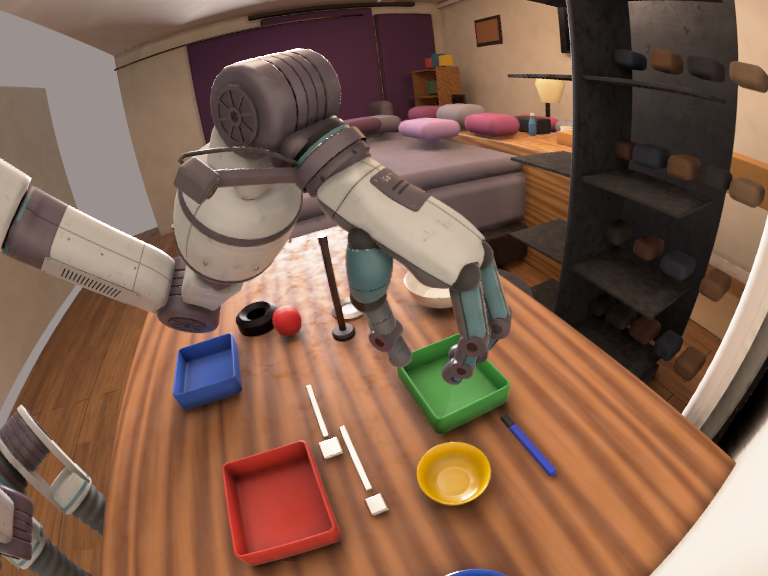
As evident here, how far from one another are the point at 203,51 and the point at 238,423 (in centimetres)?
473.0

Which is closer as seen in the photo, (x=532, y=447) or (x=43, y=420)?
(x=532, y=447)

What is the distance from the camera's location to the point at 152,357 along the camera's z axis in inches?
30.06

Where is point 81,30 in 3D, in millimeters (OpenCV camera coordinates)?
(-2770, -2358, 1774)

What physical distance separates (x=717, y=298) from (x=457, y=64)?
16.162 feet

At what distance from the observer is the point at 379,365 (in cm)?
67.6

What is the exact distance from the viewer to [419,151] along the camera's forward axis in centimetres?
247.3

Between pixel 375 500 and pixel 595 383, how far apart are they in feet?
1.408

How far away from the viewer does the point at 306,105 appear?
0.233 m

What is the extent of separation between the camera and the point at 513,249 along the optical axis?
232.7cm

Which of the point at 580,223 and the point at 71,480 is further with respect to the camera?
the point at 580,223

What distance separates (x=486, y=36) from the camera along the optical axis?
367.8 centimetres

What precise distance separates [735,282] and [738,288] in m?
0.095

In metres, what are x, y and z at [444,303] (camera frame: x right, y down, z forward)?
(0.131, 0.034, 0.761)

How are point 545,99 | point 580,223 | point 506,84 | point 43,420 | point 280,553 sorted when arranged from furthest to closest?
1. point 506,84
2. point 545,99
3. point 43,420
4. point 580,223
5. point 280,553

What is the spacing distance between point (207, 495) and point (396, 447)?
1.039 ft

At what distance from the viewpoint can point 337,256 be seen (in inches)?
43.64

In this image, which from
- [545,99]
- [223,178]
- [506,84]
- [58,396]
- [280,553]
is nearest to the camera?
[223,178]

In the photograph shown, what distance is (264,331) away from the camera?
80.0 centimetres

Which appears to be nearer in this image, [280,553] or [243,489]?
[280,553]

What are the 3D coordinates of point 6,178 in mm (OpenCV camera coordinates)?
(-490, -142, 257)

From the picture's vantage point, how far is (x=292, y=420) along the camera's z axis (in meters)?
0.578

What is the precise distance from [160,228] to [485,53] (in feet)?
16.523
